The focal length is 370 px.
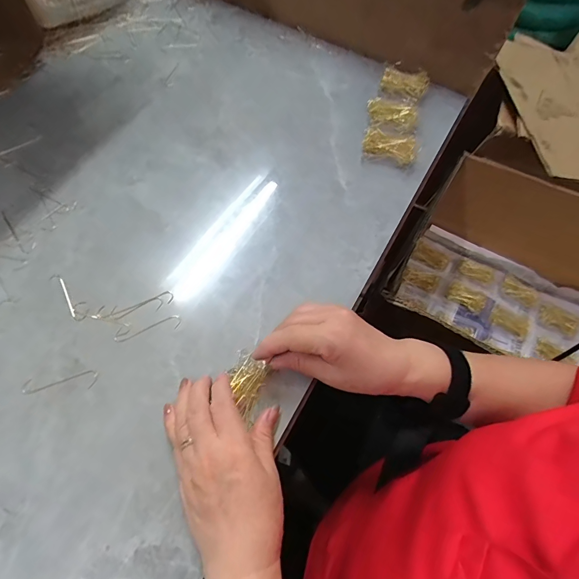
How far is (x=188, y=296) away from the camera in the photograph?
38.8 centimetres

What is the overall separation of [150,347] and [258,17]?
634 millimetres

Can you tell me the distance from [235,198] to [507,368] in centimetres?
34.6

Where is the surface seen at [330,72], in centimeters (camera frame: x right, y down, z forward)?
(6.5, -34.4, 59.2)

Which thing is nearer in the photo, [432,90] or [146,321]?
[146,321]

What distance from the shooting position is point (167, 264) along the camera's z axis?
0.41 m

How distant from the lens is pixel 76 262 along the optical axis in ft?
1.32

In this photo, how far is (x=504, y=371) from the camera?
13.50 inches

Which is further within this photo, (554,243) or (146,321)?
(554,243)

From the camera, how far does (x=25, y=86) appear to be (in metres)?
0.54

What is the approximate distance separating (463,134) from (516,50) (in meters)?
0.17

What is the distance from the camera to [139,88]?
0.56 m

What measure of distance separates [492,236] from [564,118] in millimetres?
228

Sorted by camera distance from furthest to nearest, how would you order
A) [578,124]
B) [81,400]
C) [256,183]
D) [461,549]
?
[578,124]
[256,183]
[81,400]
[461,549]

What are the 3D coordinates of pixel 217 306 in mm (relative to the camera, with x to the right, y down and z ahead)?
(-75, 18, 385)

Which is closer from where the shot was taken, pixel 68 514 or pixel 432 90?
pixel 68 514

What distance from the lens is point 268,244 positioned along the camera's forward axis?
42.8cm

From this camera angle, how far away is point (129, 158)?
478 millimetres

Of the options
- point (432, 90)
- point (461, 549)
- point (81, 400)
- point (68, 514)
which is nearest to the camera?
point (461, 549)

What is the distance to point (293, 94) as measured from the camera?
563 millimetres

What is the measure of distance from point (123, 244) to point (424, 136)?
16.75 inches

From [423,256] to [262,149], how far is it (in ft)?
1.39

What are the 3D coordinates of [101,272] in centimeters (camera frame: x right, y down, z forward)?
(-20.0, -1.8, 39.8)
